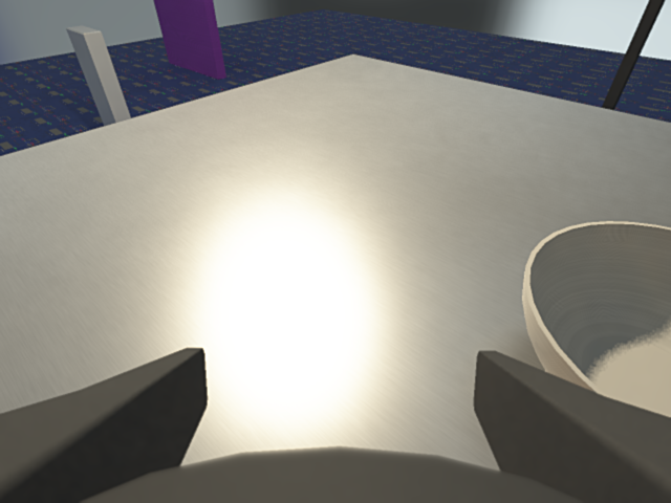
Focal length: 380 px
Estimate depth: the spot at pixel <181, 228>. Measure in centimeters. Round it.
Its depth is about 40 centimeters.
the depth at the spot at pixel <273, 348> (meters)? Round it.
0.28 meters.
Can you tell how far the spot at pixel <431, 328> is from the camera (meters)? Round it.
Its depth is about 0.30 meters.
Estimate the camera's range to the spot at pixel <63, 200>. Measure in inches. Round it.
It's roughly 17 inches from the lens.
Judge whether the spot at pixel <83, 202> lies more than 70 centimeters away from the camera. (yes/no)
No
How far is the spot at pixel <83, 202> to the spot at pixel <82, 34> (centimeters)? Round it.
154 centimeters
